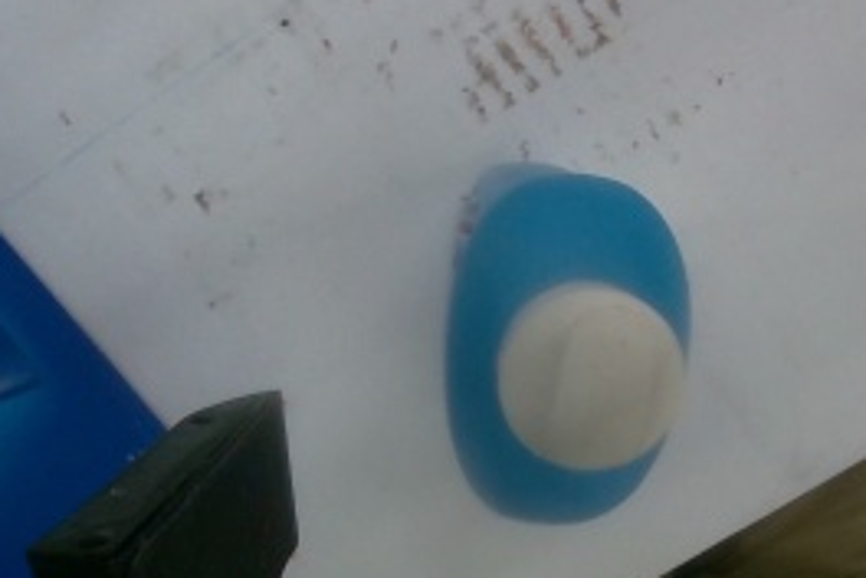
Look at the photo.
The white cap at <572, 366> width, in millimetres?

31 millimetres

